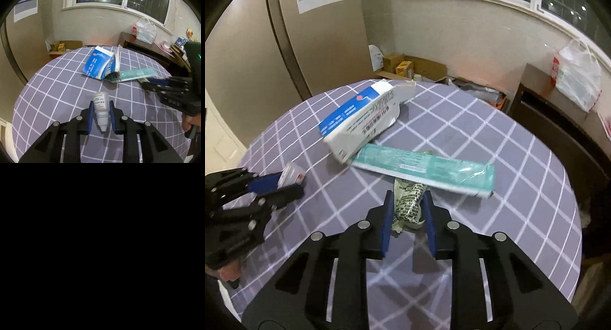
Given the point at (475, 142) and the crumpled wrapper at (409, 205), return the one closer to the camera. The crumpled wrapper at (409, 205).
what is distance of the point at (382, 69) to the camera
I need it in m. 1.079 m.
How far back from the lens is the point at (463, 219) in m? 0.114 m.
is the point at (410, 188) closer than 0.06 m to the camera No.
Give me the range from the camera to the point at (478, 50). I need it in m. 0.700 m.
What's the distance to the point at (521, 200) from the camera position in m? 0.116 m.
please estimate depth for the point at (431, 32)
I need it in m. 0.799 m.
